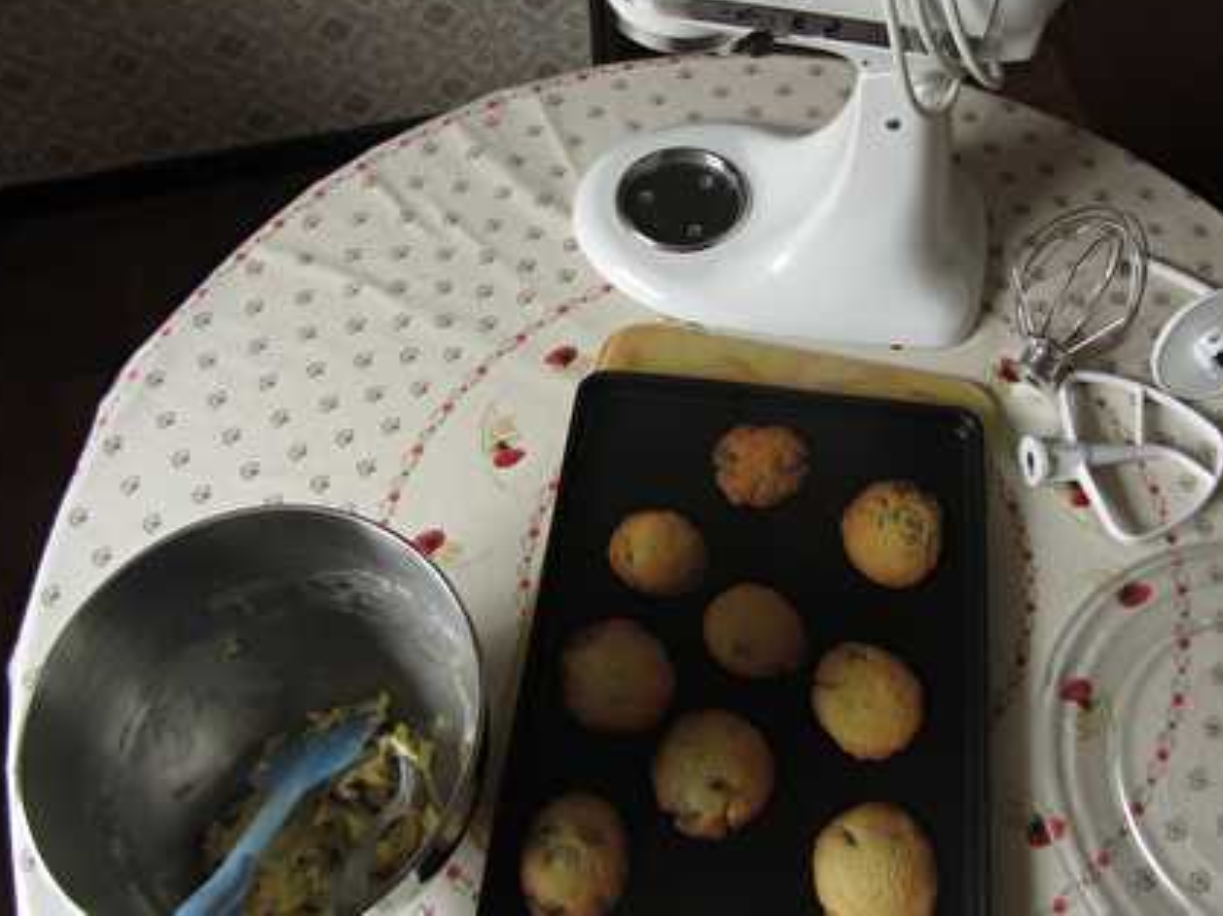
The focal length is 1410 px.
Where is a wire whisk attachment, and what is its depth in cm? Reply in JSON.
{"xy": [1078, 287], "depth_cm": 107.7}
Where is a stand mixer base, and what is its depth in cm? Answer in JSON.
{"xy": [795, 226], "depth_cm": 104.8}
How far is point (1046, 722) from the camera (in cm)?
89.1
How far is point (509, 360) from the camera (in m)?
1.033
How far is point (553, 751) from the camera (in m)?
0.856
